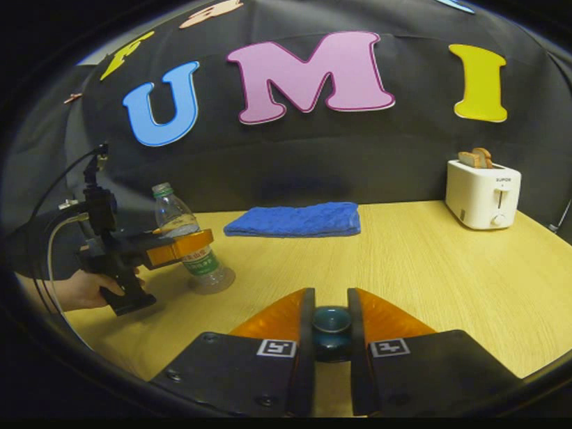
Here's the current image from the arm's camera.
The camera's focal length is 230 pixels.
> Distance from camera: which is greater, the teacup lid at (331, 322) or the wooden table at (439, 281)?
the wooden table
> Quick one: depth of the surface at (303, 327) in mm?
Approximately 93 mm.
> Kindly provide the distance between the wooden table at (439, 281) and the teacup lid at (331, 322). (in mm)
I get 295 mm.
> For this image, determine the depth of the surface at (501, 114). (in mm)
Around 349 mm.
> Say how far the surface at (501, 114) is from the surface at (171, 273). (in mm)
Somewhere around 1000 mm.
> Camera distance of the surface at (362, 232) in mm?
About 506 mm.
> Who's farther from the camera here, the surface at (308, 125) or the surface at (149, 166)?
The surface at (149, 166) sits farther back.
